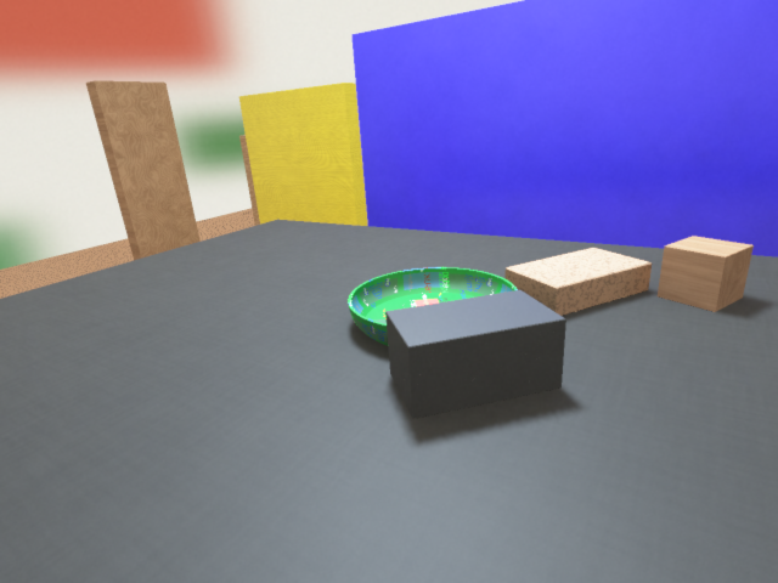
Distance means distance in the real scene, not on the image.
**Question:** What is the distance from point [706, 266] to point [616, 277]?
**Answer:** 0.056 m

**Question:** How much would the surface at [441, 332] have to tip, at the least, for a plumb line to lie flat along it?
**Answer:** 90°

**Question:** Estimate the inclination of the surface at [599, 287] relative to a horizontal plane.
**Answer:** 90°

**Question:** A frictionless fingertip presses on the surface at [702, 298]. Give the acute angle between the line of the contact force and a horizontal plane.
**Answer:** 0°

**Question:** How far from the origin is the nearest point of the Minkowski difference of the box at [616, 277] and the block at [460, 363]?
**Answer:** 0.058 m

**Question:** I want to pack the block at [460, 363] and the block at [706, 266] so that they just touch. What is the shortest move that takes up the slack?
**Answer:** 0.142 m

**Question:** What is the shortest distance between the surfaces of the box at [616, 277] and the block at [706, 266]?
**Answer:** 0.011 m

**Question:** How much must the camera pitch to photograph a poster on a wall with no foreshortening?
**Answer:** 20°

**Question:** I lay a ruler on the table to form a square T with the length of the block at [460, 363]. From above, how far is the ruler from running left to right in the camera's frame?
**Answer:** 78°

